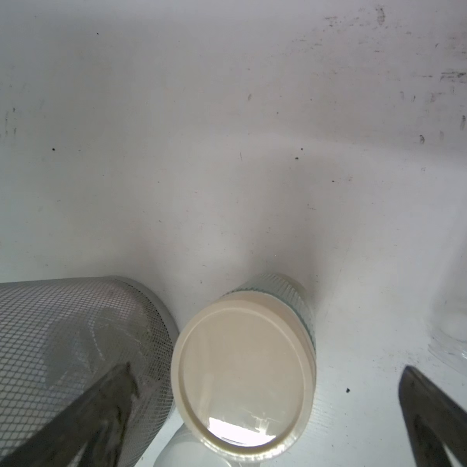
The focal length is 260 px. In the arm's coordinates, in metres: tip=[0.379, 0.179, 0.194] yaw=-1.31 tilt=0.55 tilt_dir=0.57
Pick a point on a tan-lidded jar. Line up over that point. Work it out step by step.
Tan-lidded jar: at (244, 376)
Where the gripper would land: (278, 343)
Error right in the image ≈ -0.018 m
Error up in the image ≈ -0.018 m
Image right, in the arm's axes = (cos(yaw), sin(yaw)) = (cos(-1.31), sin(-1.31)) = (0.258, -0.966)
Image up, in the arm's axes = (-sin(yaw), cos(yaw)) = (0.966, 0.258)
Move = error right · image right + error up · image up = -0.018 · (0.258, -0.966) + (-0.018) · (0.966, 0.258) = (-0.022, 0.013) m
Goal = tip + move = (0.379, 0.179) + (-0.022, 0.013) = (0.357, 0.192) m
Length of the move = √((-0.022)² + 0.013²) = 0.026 m
Already lined up (within 0.02 m)? 0.026 ≥ 0.02, so no
